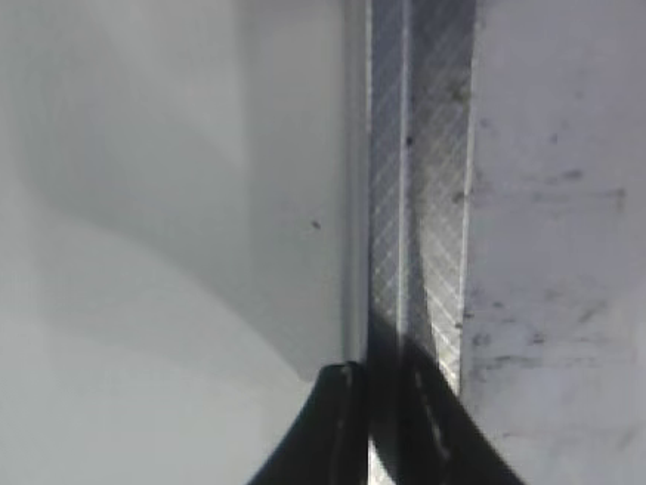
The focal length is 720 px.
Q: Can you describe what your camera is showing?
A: A blurry close-up shows the dark tips of my gripper in front of a shiny metallic strip, with a smooth pale surface on the left and a scuffed pale surface on the right.
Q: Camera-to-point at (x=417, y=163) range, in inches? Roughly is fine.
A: 4
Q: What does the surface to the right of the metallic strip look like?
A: It is a pale greyish surface with dark scuffs and smudges on it.
